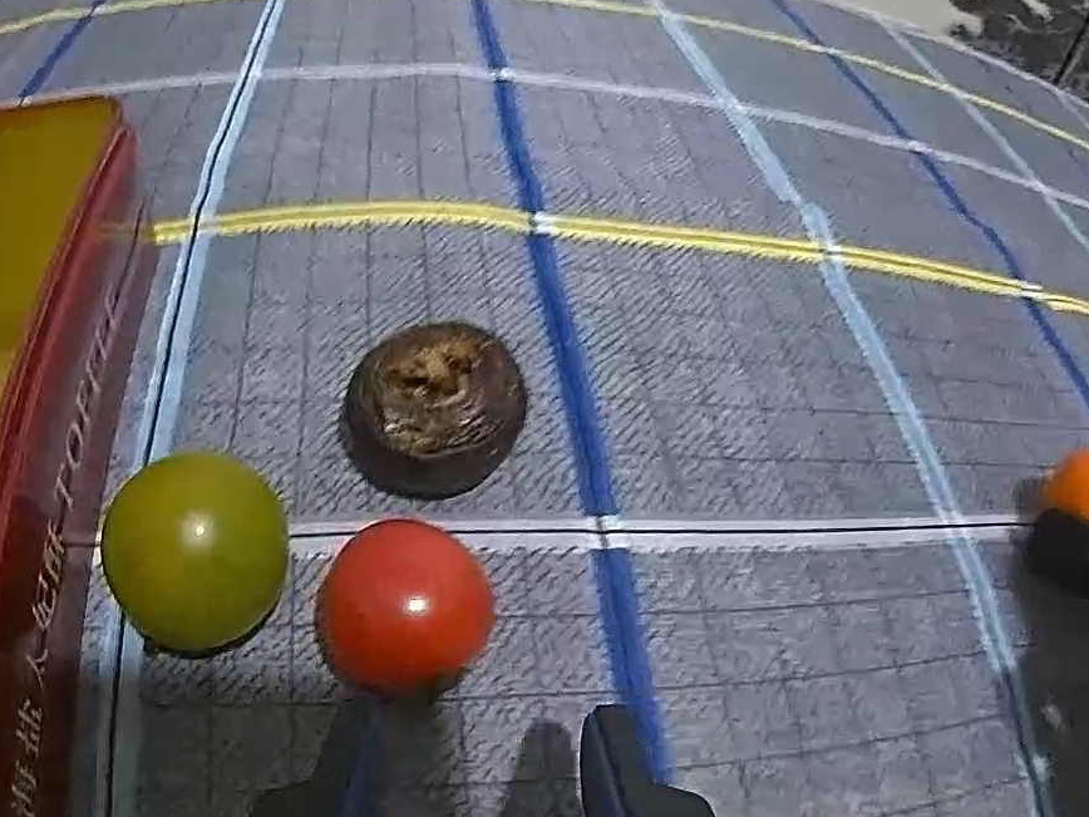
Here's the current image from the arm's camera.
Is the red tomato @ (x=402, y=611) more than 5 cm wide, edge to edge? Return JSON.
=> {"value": false}
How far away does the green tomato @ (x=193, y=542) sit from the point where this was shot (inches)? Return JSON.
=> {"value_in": 4.9}
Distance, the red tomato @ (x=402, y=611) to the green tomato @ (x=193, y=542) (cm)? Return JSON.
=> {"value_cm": 3.7}
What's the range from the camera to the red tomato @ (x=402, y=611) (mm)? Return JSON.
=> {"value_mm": 128}
